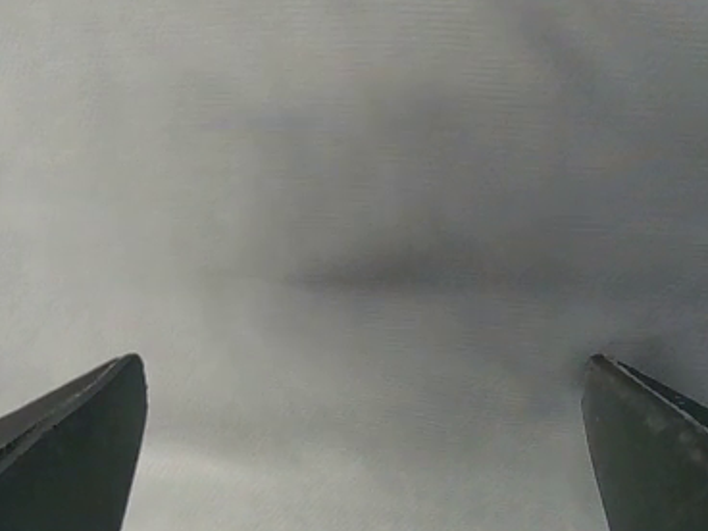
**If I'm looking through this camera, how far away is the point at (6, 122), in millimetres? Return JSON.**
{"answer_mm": 177}

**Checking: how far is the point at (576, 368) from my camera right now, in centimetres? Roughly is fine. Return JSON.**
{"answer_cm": 15}

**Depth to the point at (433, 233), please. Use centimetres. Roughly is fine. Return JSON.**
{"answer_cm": 15}

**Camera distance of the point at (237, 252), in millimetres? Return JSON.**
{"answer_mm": 170}

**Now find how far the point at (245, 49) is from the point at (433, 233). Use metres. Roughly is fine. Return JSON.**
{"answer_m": 0.05}

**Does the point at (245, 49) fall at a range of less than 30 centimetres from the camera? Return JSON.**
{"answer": true}

